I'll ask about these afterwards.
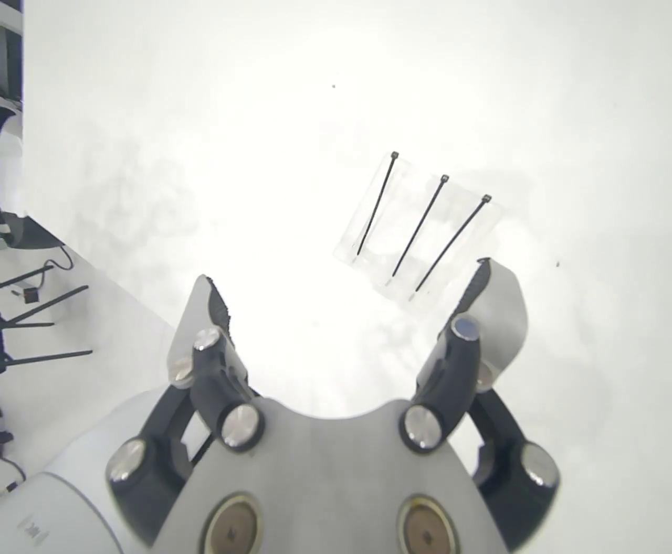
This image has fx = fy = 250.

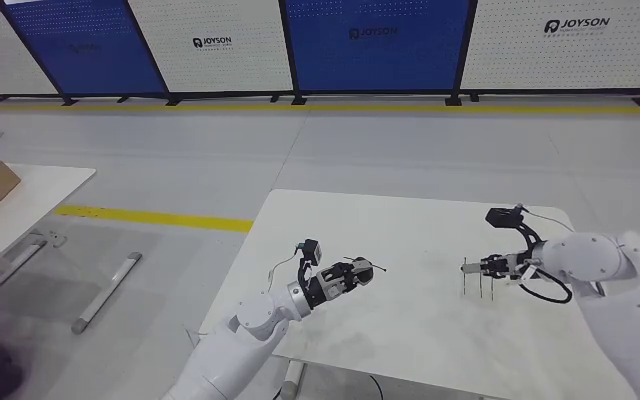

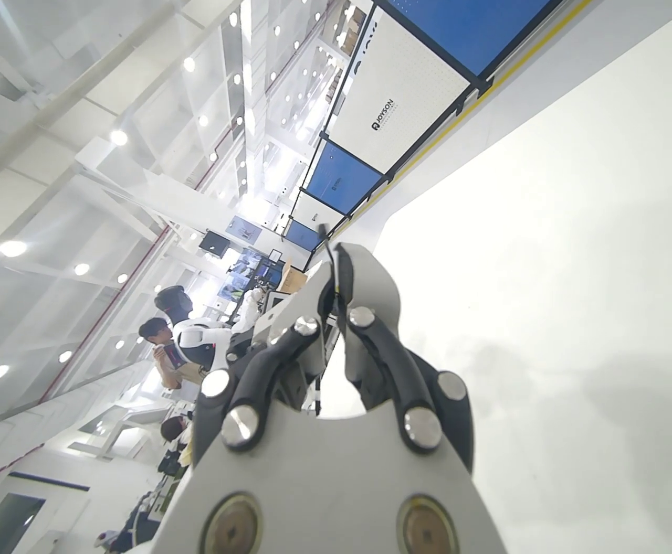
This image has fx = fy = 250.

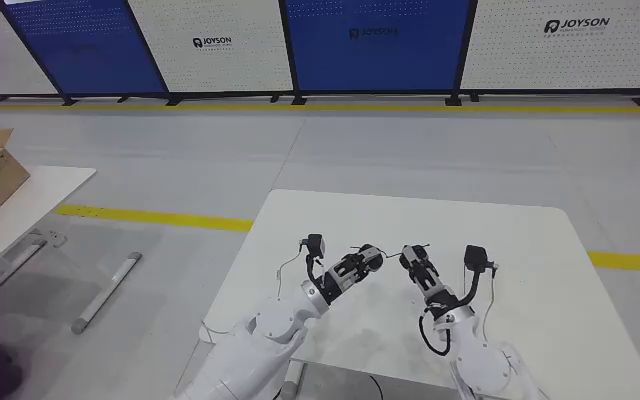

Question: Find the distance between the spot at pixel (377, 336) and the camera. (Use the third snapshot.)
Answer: 8.6 cm

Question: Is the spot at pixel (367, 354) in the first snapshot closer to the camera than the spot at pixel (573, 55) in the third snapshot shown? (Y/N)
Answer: Y

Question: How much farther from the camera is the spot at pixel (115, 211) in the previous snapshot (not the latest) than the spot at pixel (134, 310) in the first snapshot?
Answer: 256.4 cm

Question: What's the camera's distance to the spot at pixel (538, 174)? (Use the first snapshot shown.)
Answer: 18.3 cm

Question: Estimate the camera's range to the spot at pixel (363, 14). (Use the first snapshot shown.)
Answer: 20.4 cm

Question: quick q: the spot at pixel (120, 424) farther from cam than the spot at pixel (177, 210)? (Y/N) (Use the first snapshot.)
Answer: Y

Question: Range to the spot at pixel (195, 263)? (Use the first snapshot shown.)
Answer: 31.6 cm

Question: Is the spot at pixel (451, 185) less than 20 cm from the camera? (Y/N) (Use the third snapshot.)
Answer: N

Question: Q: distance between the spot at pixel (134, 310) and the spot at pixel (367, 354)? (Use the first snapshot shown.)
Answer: 195.1 cm

